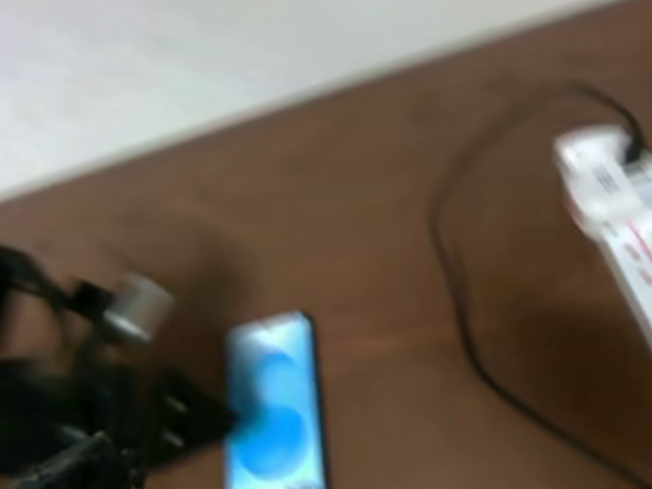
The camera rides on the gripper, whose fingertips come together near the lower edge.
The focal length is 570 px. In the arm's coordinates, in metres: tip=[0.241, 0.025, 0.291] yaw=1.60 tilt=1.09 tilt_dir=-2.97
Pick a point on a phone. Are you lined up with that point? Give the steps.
Phone: at (276, 488)
Where the gripper would land if lowered vertically: below the picture
Gap right in the picture ≈ -0.160 m
Gap up in the picture ≈ 0.093 m
Picture right, in the arm's axes = (cos(yaw), sin(yaw)) = (cos(1.60), sin(1.60)) = (-0.029, 1.000)
Picture up, in the arm's axes = (-sin(yaw), cos(yaw)) = (-1.000, -0.029)
Move = gap right * picture right + gap up * picture up = -0.160 * (-0.029, 1.000) + 0.093 * (-1.000, -0.029) = (-0.088, -0.163) m
Target = tip + move = (0.241, 0.025) + (-0.088, -0.163) = (0.153, -0.138) m
Distance to move = sqrt((-0.088)^2 + (-0.163)^2) = 0.185 m
Lined up (within 0.02 m)? 0.185 >= 0.02, so no
